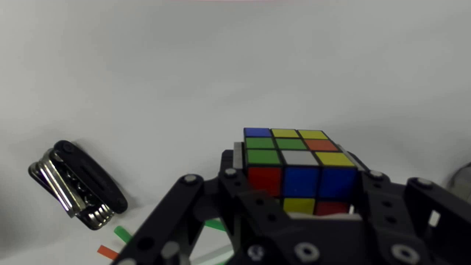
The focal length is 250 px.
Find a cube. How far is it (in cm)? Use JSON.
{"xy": [300, 158], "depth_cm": 13.0}
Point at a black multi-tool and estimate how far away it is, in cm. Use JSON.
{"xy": [79, 184], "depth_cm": 23.4}
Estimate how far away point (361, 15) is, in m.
0.201
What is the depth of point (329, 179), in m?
0.125
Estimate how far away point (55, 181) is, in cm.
22.9
